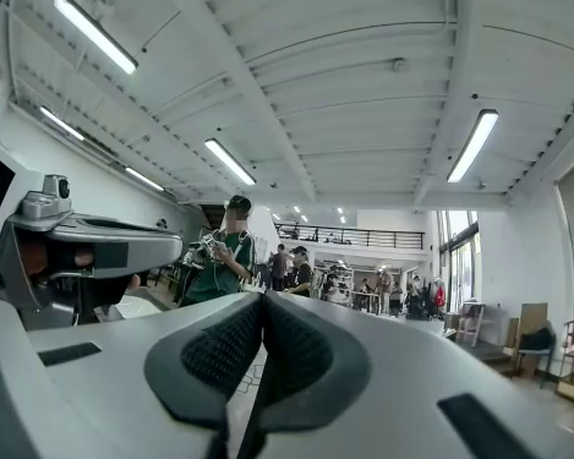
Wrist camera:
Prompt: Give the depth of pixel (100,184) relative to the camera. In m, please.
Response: 3.89m.

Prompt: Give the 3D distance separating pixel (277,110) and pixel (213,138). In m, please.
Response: 1.09m.

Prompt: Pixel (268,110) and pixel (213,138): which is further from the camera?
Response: Pixel (213,138).

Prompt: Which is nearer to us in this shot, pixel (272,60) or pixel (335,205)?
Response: Pixel (272,60).

